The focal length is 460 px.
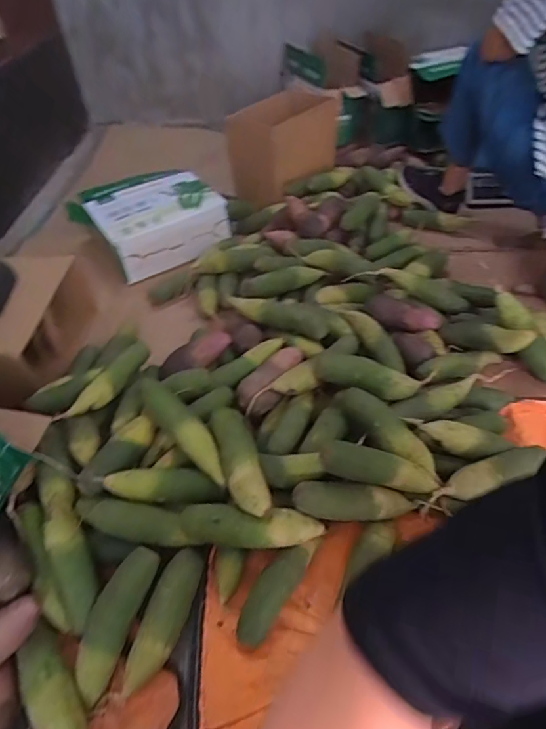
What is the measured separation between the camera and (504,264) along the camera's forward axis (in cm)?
130.4

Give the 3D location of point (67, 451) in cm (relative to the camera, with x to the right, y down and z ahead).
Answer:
(-37.0, 15.6, 82.4)

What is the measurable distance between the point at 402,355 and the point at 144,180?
1.032 m

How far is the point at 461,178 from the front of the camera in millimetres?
1453

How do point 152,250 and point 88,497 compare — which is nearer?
point 88,497

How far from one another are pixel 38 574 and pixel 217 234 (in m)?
1.031

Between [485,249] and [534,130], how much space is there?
39.6cm

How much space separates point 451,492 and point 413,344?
0.369 meters

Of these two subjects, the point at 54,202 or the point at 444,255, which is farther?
the point at 54,202

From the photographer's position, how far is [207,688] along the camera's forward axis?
627 mm

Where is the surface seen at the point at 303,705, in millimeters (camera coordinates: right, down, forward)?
(15, 171, 230)

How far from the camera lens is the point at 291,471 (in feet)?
2.483

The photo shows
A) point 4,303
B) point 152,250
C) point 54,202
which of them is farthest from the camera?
point 54,202

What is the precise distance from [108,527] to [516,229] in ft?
4.377

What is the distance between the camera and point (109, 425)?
2.904 ft

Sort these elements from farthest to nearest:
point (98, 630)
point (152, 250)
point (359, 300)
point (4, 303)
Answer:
point (152, 250)
point (359, 300)
point (4, 303)
point (98, 630)

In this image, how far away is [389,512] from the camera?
0.728 meters

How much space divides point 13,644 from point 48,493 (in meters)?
0.211

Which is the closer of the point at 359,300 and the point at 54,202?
the point at 359,300

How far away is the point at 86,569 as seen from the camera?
698 millimetres

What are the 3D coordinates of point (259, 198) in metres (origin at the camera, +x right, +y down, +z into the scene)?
(-0.050, -0.615, 1.694)

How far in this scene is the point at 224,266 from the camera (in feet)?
4.089

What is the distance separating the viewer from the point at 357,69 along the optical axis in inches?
65.98
